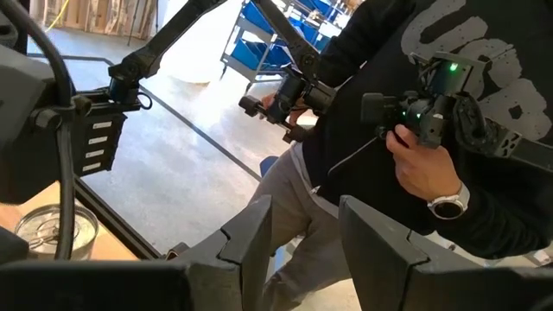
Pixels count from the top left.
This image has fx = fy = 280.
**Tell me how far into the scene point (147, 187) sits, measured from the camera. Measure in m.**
1.735 m

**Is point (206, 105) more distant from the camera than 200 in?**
no

